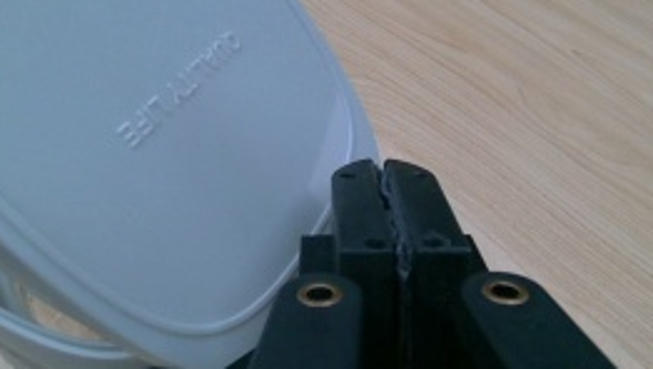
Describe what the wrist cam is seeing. A smooth grey-blue plastic piece with rounded edges and raised lettering fills the left side of the view. A black gripper comes in from the bottom, with its tips near the edge of the plastic. The surface underneath is light wood grain.
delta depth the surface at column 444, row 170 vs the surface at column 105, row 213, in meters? 0.187
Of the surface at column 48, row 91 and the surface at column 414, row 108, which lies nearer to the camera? surface at column 48, row 91
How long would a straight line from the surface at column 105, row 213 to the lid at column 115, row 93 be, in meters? 0.021
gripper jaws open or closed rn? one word Closed
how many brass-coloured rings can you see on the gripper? Two brass-coloured rings
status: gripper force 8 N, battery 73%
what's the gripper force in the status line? The gripper force is 8 N.
